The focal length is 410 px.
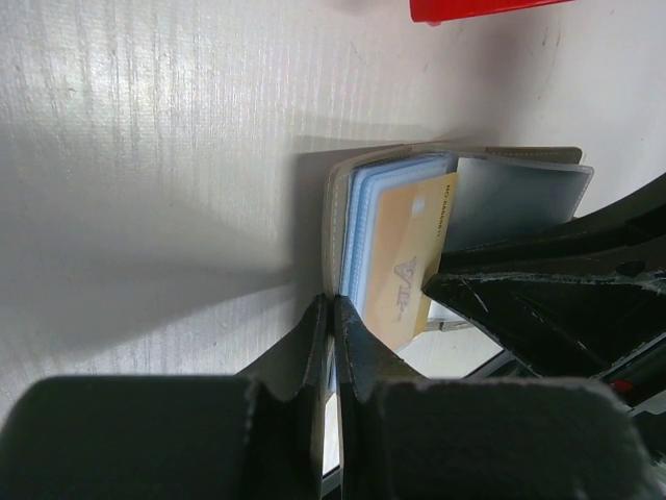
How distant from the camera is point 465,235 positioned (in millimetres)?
195

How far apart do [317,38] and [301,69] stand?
0.034ft

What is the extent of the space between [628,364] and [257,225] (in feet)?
0.511

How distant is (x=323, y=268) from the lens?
0.148 m

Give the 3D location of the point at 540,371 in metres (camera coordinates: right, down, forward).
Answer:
(0.095, 0.051, 0.180)

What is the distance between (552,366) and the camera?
0.178 meters

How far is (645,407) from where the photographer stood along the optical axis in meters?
0.161

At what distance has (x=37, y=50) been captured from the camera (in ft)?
0.259

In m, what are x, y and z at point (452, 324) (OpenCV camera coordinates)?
(0.077, 0.042, 0.254)

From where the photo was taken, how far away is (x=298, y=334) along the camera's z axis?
10.1 centimetres

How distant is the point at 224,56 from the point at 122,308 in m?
0.072

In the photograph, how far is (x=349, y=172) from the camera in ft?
0.444

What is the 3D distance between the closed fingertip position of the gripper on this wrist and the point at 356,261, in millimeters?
19

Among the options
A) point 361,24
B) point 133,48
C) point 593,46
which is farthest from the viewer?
point 593,46

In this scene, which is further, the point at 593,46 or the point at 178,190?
the point at 593,46

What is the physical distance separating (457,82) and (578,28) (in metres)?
0.119

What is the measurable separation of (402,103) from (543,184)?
8.9cm

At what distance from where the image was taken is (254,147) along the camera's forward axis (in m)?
0.118

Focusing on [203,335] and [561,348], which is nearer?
[203,335]

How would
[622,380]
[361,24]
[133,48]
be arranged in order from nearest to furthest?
[133,48] < [361,24] < [622,380]

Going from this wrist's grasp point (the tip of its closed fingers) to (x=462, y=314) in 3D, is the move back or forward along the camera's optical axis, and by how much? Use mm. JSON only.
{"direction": "forward", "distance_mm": 38}

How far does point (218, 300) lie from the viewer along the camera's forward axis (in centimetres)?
13.2

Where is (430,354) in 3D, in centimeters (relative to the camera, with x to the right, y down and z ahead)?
(6.4, 6.2, 25.8)

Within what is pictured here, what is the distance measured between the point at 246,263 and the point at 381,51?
0.084m

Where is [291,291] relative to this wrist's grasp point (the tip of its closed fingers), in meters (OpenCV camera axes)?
(-0.012, -0.005, 0.003)

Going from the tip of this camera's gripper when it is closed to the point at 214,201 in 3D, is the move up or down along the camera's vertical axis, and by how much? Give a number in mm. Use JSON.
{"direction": "up", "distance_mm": 33}

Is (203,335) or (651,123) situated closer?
(203,335)
